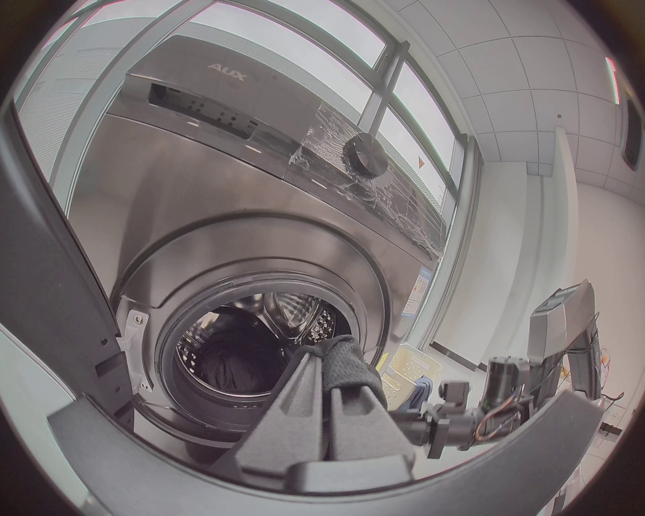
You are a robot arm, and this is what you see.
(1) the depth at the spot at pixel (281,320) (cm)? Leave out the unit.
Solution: 54.9
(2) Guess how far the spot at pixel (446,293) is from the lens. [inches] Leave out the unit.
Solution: 70.8
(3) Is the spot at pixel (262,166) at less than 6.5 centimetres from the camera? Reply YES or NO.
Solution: NO
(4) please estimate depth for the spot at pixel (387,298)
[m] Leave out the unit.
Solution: 0.299
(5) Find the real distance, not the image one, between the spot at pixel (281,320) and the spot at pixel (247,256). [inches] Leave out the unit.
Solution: 17.0
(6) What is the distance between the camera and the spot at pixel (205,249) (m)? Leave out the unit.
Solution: 0.154
